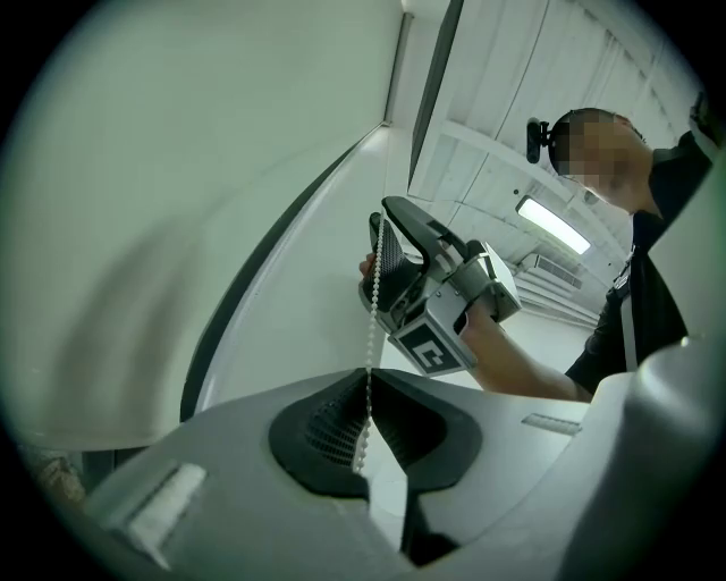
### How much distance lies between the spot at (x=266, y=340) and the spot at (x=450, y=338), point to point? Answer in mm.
Close to 219 mm.

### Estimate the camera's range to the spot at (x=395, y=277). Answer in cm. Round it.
I'd estimate 19 cm.

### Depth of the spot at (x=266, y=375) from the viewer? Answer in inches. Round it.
Roughly 7 in from the viewpoint.

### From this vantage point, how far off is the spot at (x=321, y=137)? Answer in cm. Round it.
Approximately 31 cm.

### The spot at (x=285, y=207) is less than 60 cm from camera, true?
yes

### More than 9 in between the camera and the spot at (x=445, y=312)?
no

